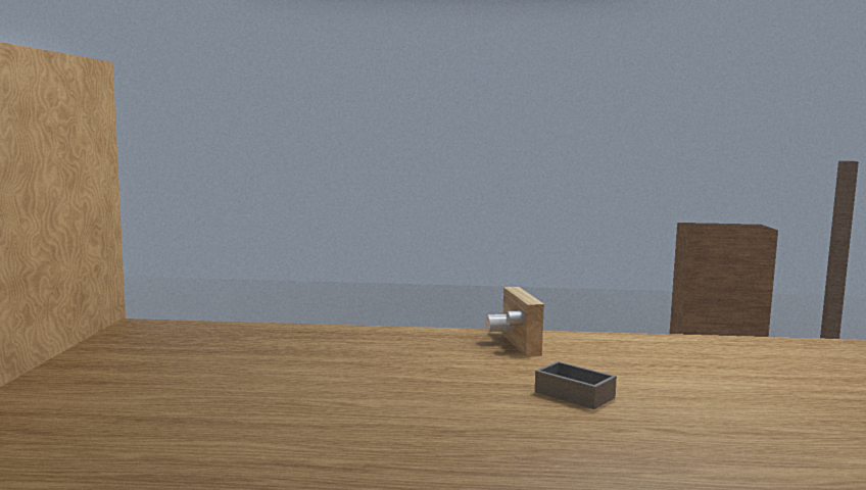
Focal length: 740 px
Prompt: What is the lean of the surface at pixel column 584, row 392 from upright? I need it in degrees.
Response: Roughly 0°

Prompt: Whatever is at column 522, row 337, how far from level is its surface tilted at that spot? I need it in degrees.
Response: Roughly 90°

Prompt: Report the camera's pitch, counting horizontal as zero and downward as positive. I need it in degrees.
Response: Roughly 9°

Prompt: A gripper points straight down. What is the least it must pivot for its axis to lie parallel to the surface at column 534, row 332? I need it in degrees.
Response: Roughly 0°

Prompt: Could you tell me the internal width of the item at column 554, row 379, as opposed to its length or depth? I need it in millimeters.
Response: Roughly 42 mm

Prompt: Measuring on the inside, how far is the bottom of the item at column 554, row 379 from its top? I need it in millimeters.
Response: Roughly 23 mm

